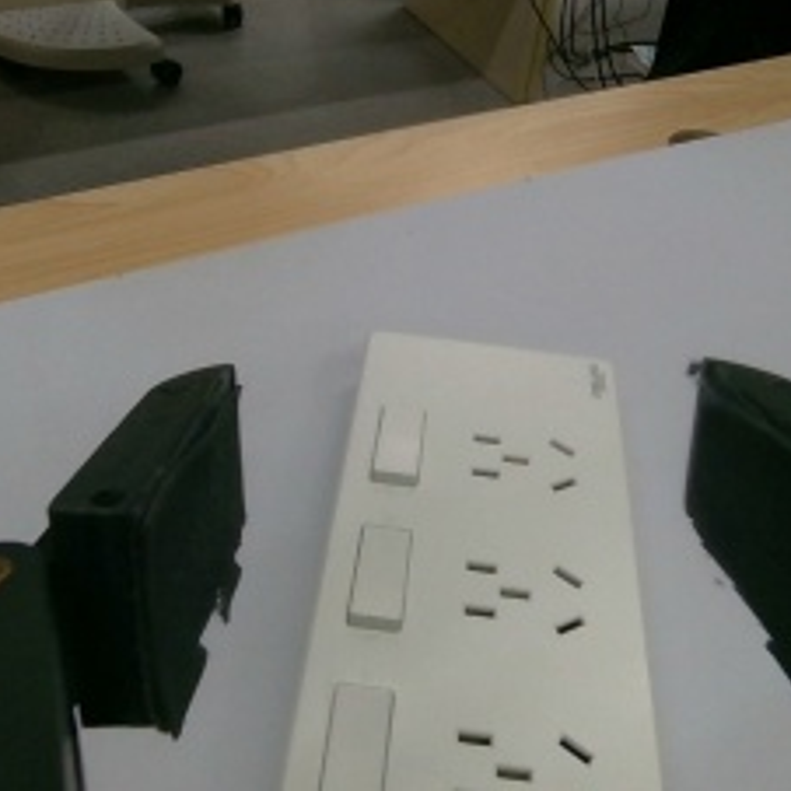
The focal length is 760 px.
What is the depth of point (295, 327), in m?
0.298
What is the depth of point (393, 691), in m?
0.180
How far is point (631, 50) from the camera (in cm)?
174.8
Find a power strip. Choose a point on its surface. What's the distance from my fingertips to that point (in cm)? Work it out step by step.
Where the fingertips would meet: at (453, 421), depth: about 11.4 cm
Power strip: at (474, 684), depth: about 18.3 cm
Forward = object depth - fingertip depth = 18.3 - 11.4 = 6.9 cm
Right of the fingertips: about 1.1 cm
Down from the fingertips: about 6.8 cm
Distance = sqrt(forward^2 + right^2 + down^2) = sqrt(6.9^2 + 1.1^2 + 6.8^2) = 9.7 cm
